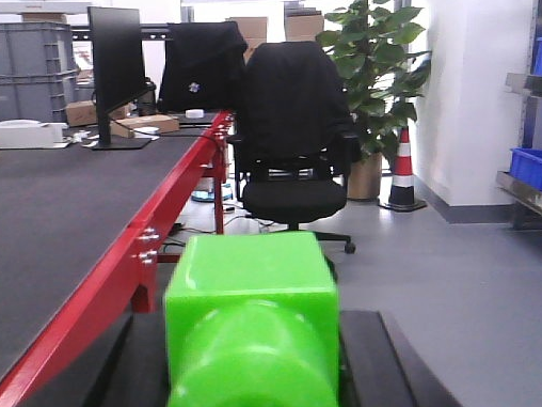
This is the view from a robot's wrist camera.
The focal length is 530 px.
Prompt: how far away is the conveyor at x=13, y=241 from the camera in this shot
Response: 99.5 centimetres

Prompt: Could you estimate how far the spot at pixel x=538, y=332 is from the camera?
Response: 203.0 centimetres

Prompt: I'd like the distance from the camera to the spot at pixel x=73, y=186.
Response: 135.7 centimetres

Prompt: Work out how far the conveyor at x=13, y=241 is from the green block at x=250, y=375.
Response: 103.5 centimetres

